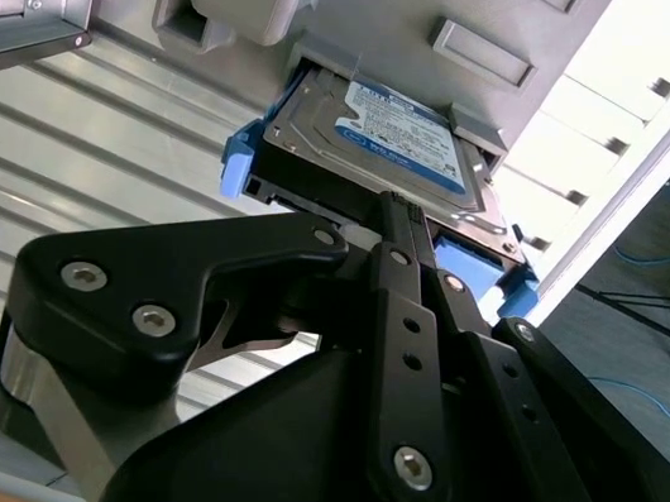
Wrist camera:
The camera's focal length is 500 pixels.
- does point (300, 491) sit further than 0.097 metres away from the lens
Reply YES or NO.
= NO.
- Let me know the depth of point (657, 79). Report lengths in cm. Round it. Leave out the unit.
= 28
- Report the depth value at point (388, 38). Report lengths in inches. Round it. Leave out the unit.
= 11
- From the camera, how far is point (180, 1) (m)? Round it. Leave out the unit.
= 0.26
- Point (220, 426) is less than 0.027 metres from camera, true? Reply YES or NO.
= NO.
